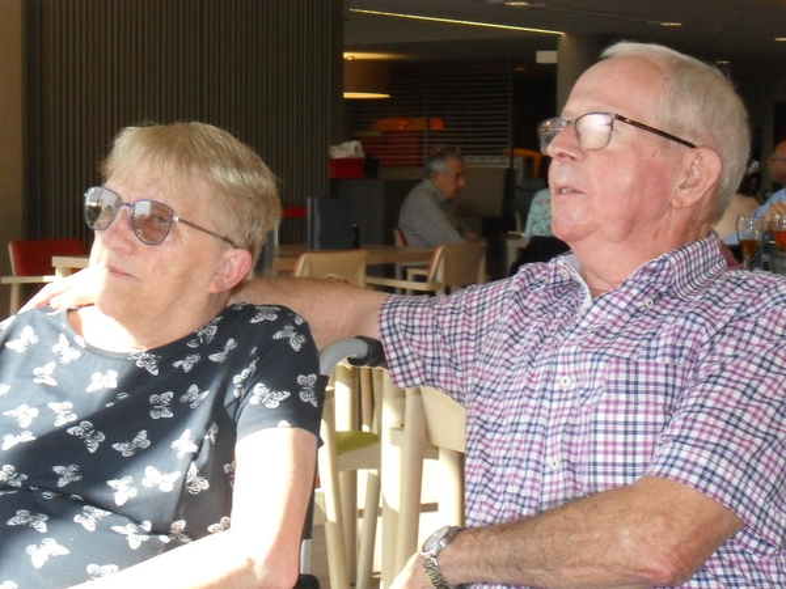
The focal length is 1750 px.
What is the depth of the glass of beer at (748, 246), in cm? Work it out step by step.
Endpoints: (747, 216), (750, 269)
Physical span ~ 17.0 cm
Apparent span = sqrt((750 - 747)**2 + (269 - 216)**2) = 53 px
Distance = focal length * physical span / apparent span = 1750 * 17.0 / 53 = 561.3 cm
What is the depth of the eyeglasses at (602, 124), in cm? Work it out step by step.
Endpoints: (539, 151), (694, 144)
Physical span ~ 16.6 cm
Apparent span = sqrt((694 - 539)**2 + (151 - 144)**2) = 155 px
Distance = focal length * physical span / apparent span = 1750 * 16.6 / 155 = 187.4 cm
